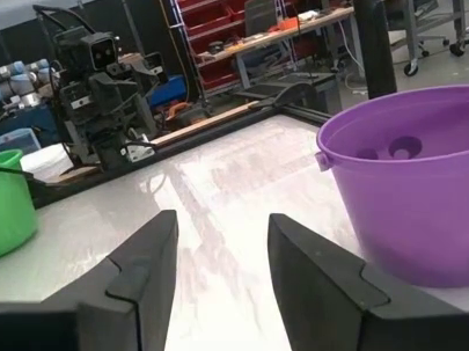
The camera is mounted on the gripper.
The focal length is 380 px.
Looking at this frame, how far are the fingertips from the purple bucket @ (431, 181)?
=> 188 millimeters
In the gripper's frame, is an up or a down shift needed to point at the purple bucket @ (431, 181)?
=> down
